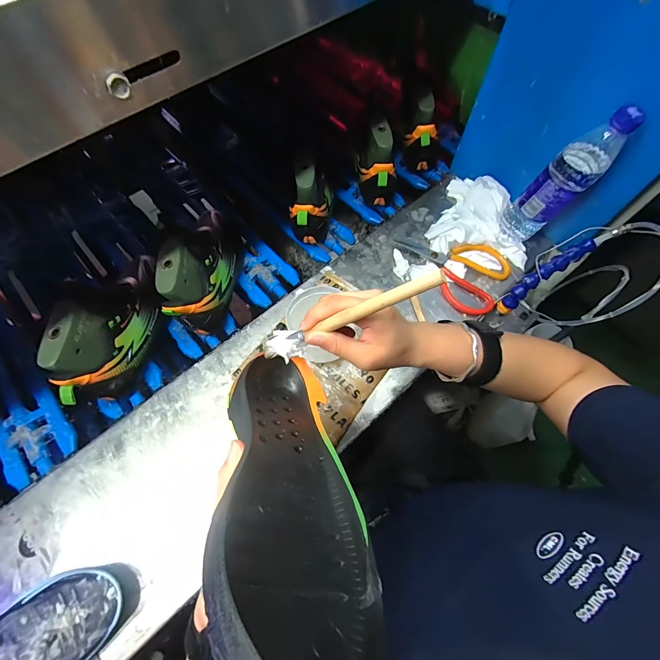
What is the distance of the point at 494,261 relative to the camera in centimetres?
58.4

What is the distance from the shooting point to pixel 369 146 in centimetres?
61.4

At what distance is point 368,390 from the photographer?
0.475 meters

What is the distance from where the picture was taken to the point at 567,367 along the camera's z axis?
338 millimetres

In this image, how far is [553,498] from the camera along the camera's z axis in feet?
0.788

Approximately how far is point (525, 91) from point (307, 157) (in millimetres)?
344

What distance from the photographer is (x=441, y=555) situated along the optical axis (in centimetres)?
25.0

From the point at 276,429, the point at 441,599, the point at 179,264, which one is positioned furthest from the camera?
the point at 179,264

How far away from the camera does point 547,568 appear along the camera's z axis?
0.197 metres

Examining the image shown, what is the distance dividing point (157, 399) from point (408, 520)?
369 millimetres

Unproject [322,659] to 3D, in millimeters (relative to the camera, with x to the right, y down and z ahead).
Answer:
(-4, 146, 147)

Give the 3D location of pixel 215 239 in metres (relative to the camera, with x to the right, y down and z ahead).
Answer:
(-0.197, -0.155, 0.569)

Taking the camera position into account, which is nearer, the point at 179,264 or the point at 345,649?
the point at 345,649

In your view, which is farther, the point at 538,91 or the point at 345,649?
the point at 538,91

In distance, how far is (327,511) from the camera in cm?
23.3

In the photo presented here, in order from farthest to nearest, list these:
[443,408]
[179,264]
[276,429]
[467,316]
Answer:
1. [443,408]
2. [467,316]
3. [179,264]
4. [276,429]

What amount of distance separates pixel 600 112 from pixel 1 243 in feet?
3.506

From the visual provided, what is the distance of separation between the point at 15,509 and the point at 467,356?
1.892ft

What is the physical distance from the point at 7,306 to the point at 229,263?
1.395 ft

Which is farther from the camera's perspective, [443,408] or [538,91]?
[443,408]

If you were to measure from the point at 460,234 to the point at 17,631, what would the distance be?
772mm

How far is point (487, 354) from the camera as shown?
1.082 ft

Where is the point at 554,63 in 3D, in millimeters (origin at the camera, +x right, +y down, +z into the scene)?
(308, -365, 455)
